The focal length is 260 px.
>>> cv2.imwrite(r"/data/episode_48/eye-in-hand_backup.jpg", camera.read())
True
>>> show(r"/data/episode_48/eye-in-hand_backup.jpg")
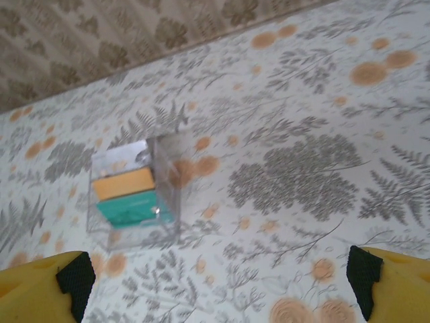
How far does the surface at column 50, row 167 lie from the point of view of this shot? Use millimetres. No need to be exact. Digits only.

488

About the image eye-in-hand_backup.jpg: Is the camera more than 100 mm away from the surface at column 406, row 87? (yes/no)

Yes

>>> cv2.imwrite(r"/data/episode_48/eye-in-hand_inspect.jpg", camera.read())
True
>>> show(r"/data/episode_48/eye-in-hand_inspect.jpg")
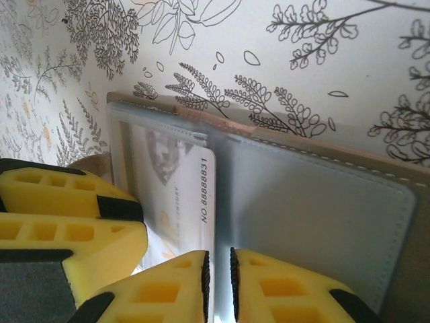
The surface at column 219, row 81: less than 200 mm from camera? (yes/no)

Yes

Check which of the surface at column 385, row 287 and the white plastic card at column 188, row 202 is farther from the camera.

white plastic card at column 188, row 202

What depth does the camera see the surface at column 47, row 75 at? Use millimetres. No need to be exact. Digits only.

212

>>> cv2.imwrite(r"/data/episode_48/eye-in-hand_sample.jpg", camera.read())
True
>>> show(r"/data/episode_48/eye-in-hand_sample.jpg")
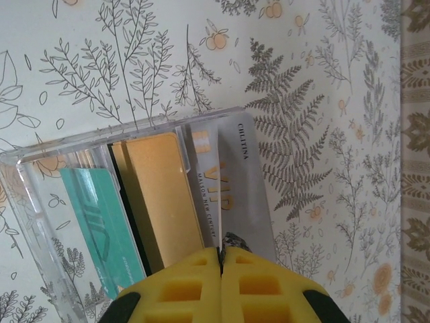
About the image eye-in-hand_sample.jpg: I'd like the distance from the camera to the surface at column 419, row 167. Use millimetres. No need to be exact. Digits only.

330

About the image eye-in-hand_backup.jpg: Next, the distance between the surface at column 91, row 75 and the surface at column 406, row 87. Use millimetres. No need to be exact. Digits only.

604

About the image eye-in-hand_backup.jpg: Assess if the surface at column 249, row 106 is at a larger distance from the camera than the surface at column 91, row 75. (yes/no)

No

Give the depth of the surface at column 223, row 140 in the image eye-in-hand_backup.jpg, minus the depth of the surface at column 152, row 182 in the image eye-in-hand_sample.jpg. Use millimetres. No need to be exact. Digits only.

240

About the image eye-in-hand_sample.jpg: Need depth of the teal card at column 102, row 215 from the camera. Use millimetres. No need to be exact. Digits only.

128

